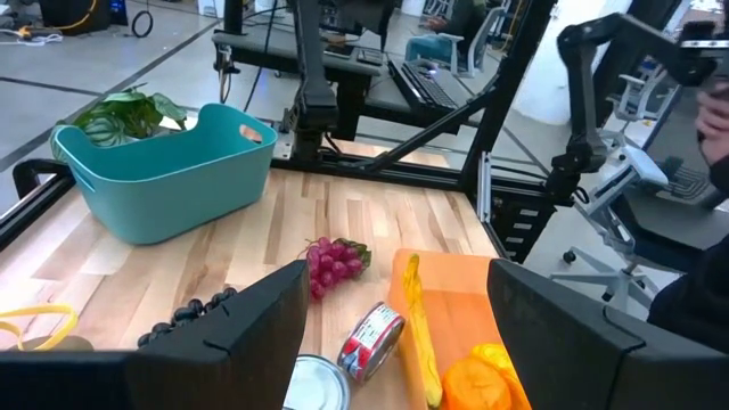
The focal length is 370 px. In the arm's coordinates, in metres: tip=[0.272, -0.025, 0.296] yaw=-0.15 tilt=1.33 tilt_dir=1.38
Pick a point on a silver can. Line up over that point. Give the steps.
Silver can: pixel (317, 392)
Where the gripper would land: below the image
Error right in the image ≈ -0.006 m
Error up in the image ≈ 0.119 m
Image right, in the arm's axes = (cos(yaw), sin(yaw)) = (cos(-0.15), sin(-0.15)) = (0.989, -0.149)
Image up, in the arm's axes = (-sin(yaw), cos(yaw)) = (0.149, 0.989)
Move = error right × image right + error up × image up = -0.006 × (0.989, -0.149) + 0.119 × (0.149, 0.989) = (0.012, 0.119) m
Target = tip + move = (0.272, -0.025) + (0.012, 0.119) = (0.284, 0.094) m
Length of the move = √(0.012² + 0.119²) = 0.120 m
Lined up before moving (within 0.02 m)? 0.120 ≥ 0.02, so no
